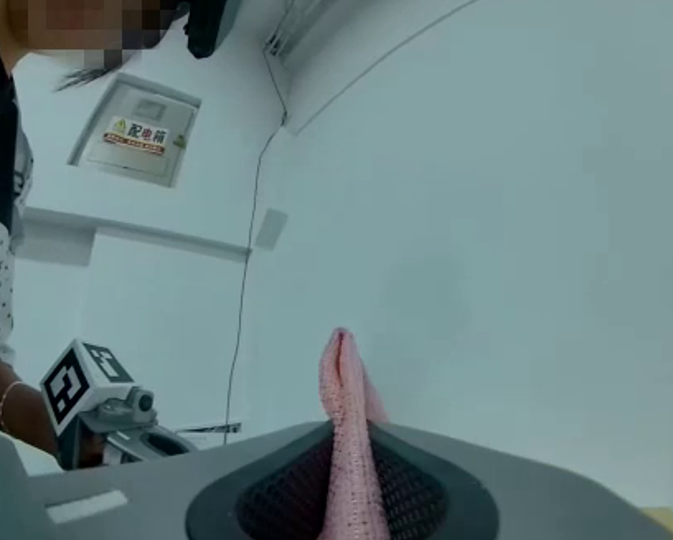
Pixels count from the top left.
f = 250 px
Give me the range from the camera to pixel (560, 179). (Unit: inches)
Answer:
14.8 in.
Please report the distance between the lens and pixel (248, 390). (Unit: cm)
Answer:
101.6 cm.
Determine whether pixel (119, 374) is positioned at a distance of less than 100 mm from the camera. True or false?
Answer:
False.
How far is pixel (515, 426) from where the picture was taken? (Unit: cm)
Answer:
34.9 cm.
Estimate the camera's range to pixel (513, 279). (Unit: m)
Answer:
0.421 m.
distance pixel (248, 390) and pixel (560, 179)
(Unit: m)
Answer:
1.279 m.
